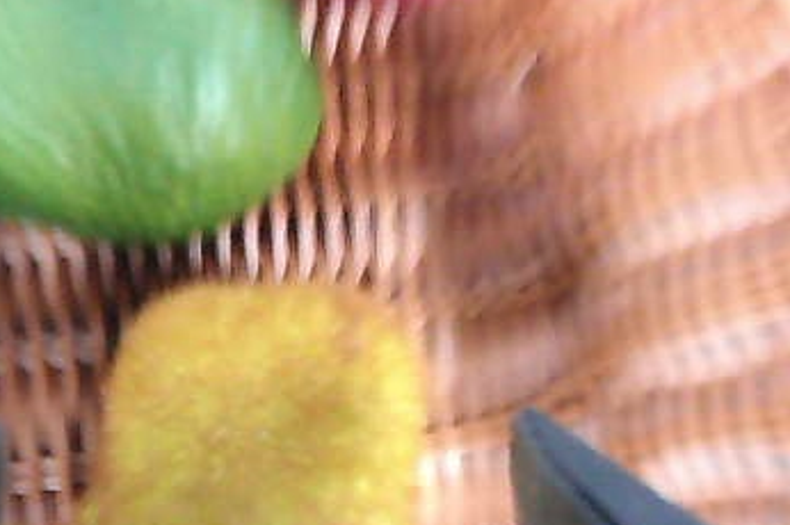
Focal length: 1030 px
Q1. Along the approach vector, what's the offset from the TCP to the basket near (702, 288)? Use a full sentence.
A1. Projected onto the approach axis, the distance from the fingertips to the basket comes to 51 mm.

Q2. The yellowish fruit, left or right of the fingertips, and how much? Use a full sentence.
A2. The side-to-side move that centers the gripper on the yellowish fruit is 4 mm to the left.

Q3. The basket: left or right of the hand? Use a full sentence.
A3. The lateral correction needed for the basket is to the right.

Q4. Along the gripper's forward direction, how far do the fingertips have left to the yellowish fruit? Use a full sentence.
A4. Depth-wise, along the approach, the yellowish fruit lies in front of the fingers by 11 mm.

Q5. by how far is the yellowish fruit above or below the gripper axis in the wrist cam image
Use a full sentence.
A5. The gripper's vertical error to the yellowish fruit, expressed in its own frame, is 19 mm down.

